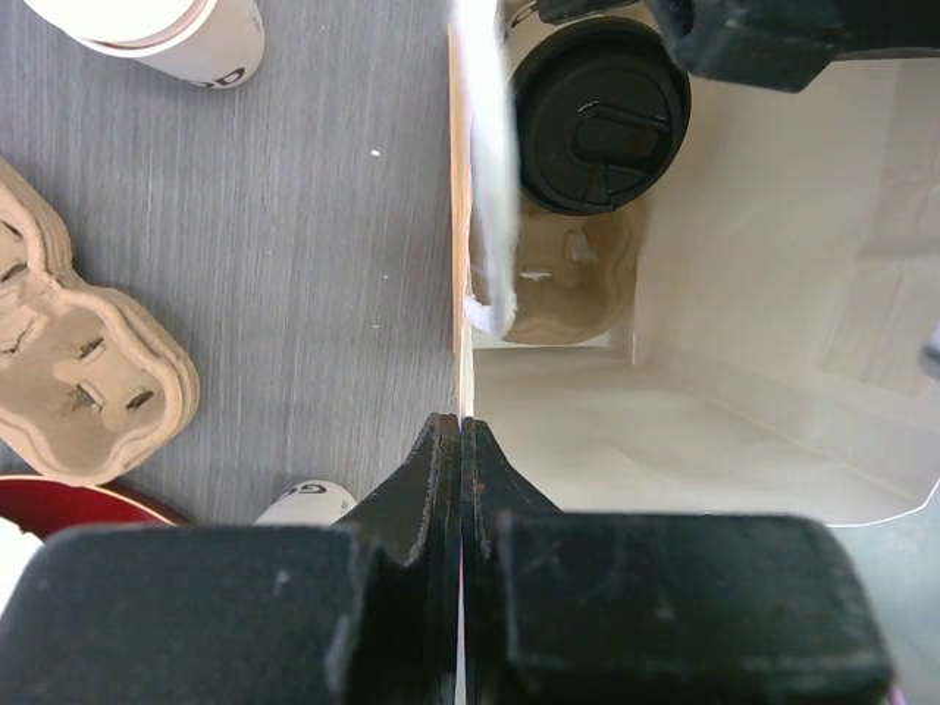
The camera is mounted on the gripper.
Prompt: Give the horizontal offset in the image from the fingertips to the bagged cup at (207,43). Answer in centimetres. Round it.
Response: left by 12 centimetres

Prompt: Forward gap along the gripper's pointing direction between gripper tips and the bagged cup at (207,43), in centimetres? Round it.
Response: about 22 centimetres

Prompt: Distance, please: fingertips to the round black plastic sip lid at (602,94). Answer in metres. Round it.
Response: about 0.17 metres

